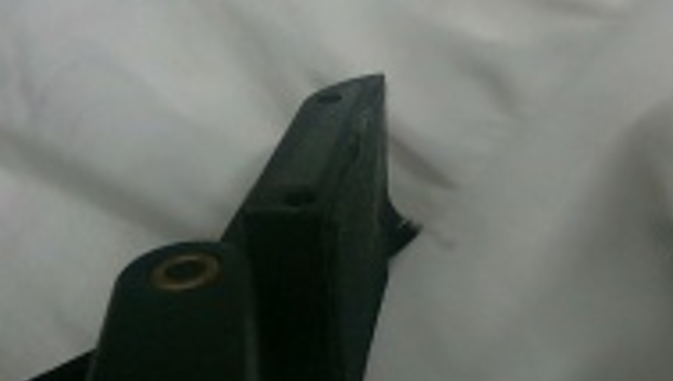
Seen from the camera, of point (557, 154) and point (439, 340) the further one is point (557, 154).
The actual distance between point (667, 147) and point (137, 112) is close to 108 mm.
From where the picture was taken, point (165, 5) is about 180 mm away.
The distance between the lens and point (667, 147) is 143 mm.
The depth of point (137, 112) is 167 mm.
